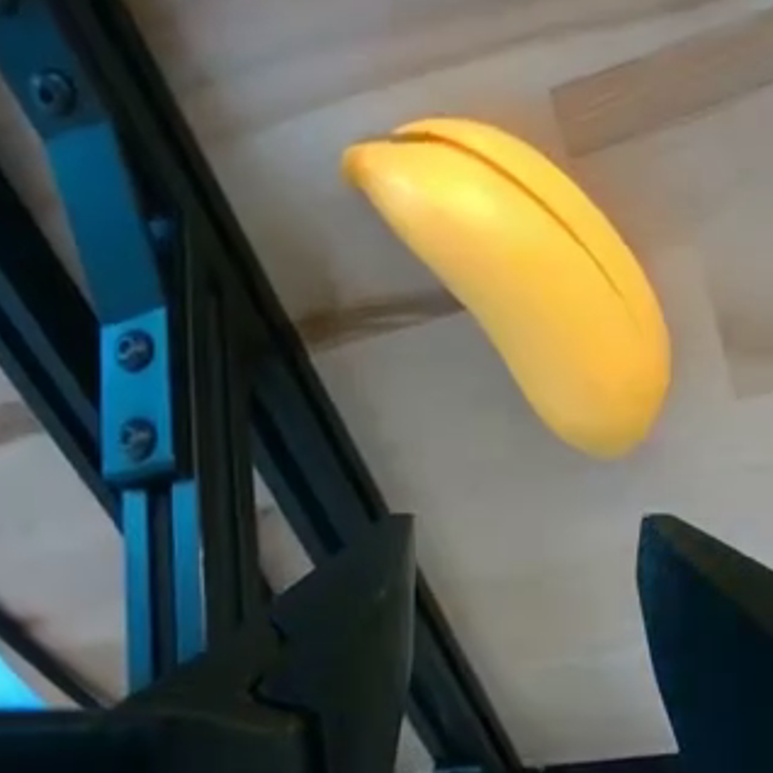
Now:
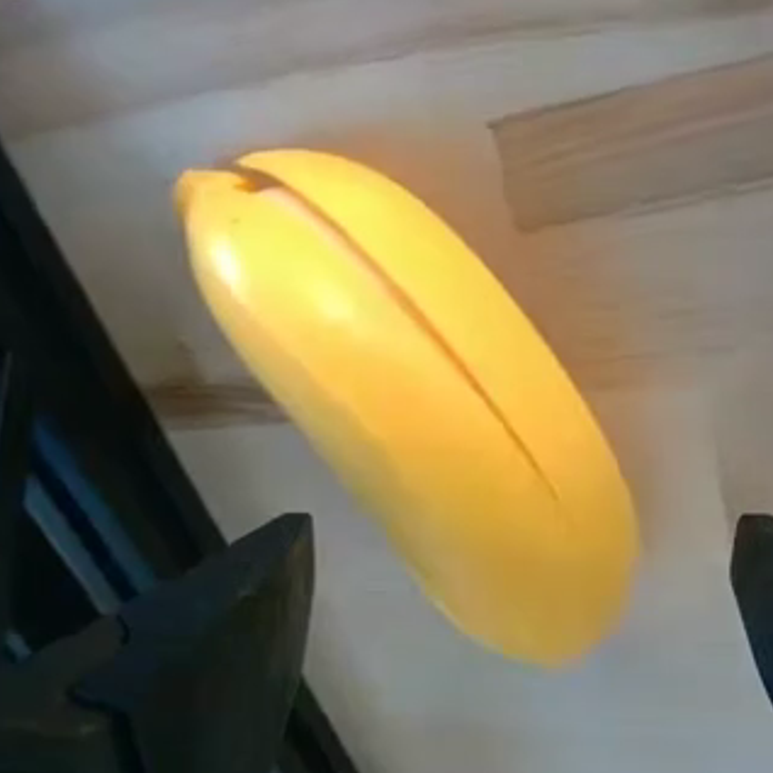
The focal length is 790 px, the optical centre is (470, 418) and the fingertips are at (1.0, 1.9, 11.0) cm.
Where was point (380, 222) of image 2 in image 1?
[505, 150]
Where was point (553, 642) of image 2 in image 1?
[620, 436]
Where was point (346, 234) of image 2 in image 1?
[487, 159]
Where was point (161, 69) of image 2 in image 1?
[321, 86]
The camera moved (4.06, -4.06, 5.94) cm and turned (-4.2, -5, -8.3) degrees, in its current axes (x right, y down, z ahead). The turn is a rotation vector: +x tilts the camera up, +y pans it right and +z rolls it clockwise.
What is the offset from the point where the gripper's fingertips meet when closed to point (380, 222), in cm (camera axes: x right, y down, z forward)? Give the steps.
Match in image 1: (505, 150)
Lens distortion: small
With the camera's turn undone = (505, 150) rotated by (4.2, 5, 8.3) degrees = (621, 94)
Disparity in x = 621 - 380 = 241 px
Pixels from centre = 621 - 470 = 151 px
Depth = (focal length · move right - pixels from centre · move ahead) / disparity = (790 · 4.06 - 151 · 5.94) / 241 = (3207.4 - 896.94) / 241 = 2310.46 / 241 = 9.6 cm
Right of the camera = (x - centre x) · depth / focal length = (380 - 470) · 9.6 / 790 = -1.1 cm
Down from the camera = (y - centre y) · depth / focal length = (222 - 418) · 9.6 / 790 = -2.4 cm
From the fingertips = (right, down, depth) - fingertips = (-1.1, -2.4, 9.6) - (1.0, 1.9, 11.0) = (-2.1, -4.3, -1.4) cm
Between the fingers? no
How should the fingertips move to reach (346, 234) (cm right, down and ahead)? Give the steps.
Match in image 1: (487, 159)
Lens distortion: small
With the camera's turn undone = (487, 159) rotated by (4.2, 5, 8.3) degrees = (600, 101)
Disparity in x = 600 - 346 = 254 px
Pixels from centre = 600 - 470 = 130 px
Depth = (focal length · move right - pixels from centre · move ahead) / disparity = (790 · 4.06 - 130 · 5.94) / 254 = (3207.4 - 772.2) / 254 = 2435.2 / 254 = 9.6 cm
Right of the camera = (x - centre x) · depth / focal length = (346 - 470) · 9.6 / 790 = -1.5 cm
Down from the camera = (y - centre y) · depth / focal length = (234 - 418) · 9.6 / 790 = -2.2 cm
From the fingertips = (right, down, depth) - fingertips = (-1.5, -2.2, 9.6) - (1.0, 1.9, 11.0) = (-2.5, -4.1, -1.4) cm
Between the fingers? no
